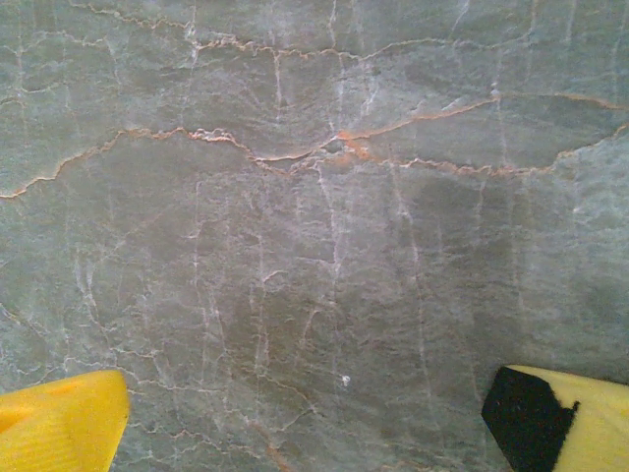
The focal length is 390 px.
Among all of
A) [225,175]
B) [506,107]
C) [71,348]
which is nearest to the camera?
[506,107]

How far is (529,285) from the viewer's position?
8.7cm

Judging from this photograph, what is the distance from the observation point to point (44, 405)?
7.2 cm

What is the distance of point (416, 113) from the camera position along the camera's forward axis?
9.4cm

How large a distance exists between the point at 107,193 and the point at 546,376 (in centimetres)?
13.3

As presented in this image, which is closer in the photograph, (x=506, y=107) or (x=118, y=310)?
(x=506, y=107)

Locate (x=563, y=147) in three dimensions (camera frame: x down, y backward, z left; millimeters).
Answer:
(-19, -84, -56)

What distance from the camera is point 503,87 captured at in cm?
8.8

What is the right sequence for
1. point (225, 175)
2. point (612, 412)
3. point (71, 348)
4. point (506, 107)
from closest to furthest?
point (612, 412) → point (506, 107) → point (225, 175) → point (71, 348)

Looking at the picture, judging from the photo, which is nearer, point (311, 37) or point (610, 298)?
point (610, 298)

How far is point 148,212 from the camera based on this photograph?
12.2 cm

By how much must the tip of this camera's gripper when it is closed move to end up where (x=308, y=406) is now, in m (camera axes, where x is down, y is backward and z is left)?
(0.012, -0.012, 0.002)

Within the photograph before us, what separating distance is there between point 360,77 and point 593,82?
0.051m

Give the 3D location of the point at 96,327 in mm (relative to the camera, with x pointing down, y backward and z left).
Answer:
(31, -131, 73)

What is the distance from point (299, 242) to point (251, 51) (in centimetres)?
5.6

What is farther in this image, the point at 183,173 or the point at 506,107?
the point at 183,173

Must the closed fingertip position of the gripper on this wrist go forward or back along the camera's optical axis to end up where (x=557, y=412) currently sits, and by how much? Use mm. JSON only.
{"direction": "back", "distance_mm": 20}

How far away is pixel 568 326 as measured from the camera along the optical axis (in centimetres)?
8.5

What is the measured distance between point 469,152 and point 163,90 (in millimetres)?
91

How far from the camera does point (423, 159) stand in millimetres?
94

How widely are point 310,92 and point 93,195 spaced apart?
8.1cm

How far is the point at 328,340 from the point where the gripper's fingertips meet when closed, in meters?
0.013

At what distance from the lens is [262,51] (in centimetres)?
10.7

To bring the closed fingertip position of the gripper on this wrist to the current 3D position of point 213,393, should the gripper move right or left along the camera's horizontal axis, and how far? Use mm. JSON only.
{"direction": "left", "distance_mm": 30}

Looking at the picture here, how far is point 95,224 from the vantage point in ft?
0.425

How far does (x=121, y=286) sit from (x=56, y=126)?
0.062 m

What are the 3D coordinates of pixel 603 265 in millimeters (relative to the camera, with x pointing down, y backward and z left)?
(6, -82, -63)
